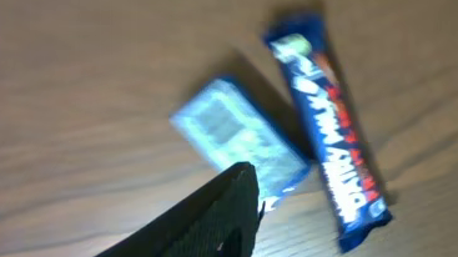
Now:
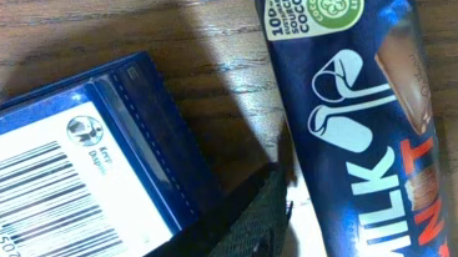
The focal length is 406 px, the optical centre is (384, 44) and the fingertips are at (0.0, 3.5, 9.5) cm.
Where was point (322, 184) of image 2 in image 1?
[302, 106]
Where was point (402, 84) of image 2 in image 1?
[326, 69]
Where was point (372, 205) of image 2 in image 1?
[320, 111]
